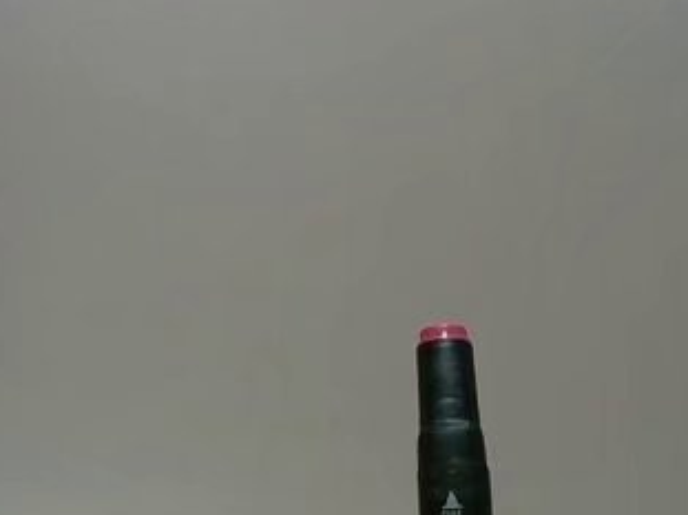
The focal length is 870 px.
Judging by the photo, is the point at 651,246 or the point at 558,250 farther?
the point at 558,250

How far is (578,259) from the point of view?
0.391 metres

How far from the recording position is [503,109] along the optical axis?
1.351 feet

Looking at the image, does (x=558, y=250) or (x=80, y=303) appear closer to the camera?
(x=558, y=250)

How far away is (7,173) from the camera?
65.3 centimetres

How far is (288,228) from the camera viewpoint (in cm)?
49.6

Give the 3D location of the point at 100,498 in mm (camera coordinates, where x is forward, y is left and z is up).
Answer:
(616, 170, -170)

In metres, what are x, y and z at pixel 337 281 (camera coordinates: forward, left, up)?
(0.477, 0.003, -0.014)

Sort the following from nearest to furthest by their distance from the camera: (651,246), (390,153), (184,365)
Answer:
(651,246)
(390,153)
(184,365)

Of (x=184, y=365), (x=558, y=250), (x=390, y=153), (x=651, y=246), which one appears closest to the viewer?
(x=651, y=246)

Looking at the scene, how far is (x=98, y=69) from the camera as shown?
0.586 metres

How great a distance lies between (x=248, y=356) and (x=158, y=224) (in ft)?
0.347

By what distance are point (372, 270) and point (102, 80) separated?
0.236 m

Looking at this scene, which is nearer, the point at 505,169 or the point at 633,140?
the point at 633,140

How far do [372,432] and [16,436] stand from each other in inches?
13.22

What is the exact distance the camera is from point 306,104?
0.484 meters

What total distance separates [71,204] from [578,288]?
1.195ft

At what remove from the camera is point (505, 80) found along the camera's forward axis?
41.1 cm

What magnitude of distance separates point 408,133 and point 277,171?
0.088m

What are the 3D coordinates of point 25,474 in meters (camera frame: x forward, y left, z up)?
(0.669, 0.239, -0.165)

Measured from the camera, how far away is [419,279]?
44.4 cm

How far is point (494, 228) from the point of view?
16.42 inches

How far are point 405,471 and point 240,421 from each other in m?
0.121
